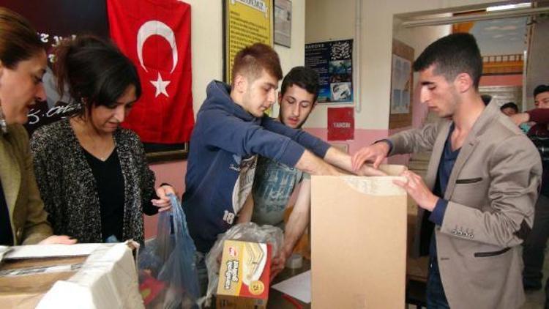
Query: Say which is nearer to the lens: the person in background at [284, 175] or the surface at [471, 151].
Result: It looks like the surface at [471, 151] is nearer.
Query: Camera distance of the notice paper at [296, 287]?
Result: Approximately 1.61 metres.
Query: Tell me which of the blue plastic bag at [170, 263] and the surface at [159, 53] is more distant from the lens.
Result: The surface at [159, 53] is farther.
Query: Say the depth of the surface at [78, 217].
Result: I'd estimate 1.51 metres.
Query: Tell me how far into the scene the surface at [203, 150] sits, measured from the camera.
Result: Its depth is about 1.72 metres.
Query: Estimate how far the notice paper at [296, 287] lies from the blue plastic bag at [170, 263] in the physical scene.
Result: About 0.49 metres apart.
